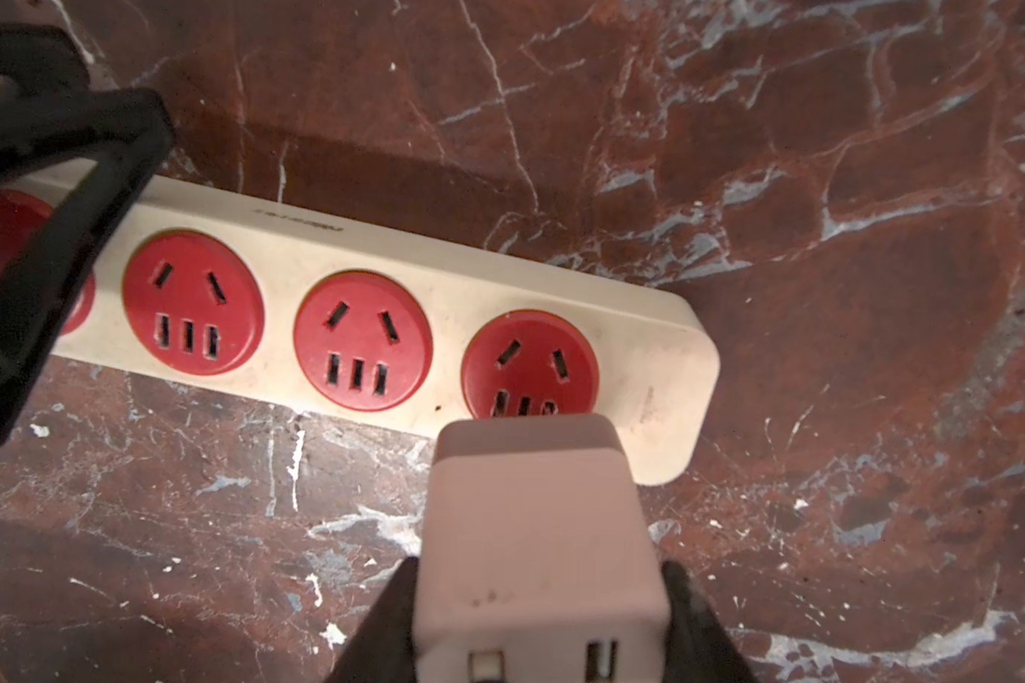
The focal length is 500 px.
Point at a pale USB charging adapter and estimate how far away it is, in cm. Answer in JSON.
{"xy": [540, 592], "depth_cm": 7.8}
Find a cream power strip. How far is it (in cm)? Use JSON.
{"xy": [297, 308], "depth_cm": 13.1}
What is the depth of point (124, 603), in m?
0.20
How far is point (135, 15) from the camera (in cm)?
14.0
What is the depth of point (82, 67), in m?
0.13
